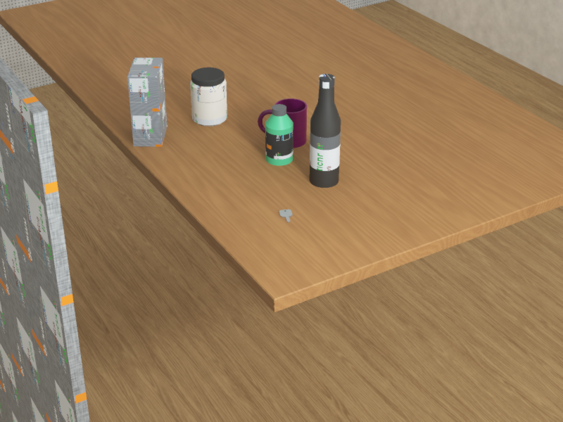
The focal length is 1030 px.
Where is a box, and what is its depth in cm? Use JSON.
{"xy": [147, 101], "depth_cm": 215.9}
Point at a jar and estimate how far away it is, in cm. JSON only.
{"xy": [208, 96], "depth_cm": 225.0}
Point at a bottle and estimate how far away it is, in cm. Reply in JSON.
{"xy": [325, 136], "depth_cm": 201.2}
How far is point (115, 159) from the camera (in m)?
3.911
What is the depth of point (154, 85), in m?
2.138
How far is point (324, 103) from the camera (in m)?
1.989
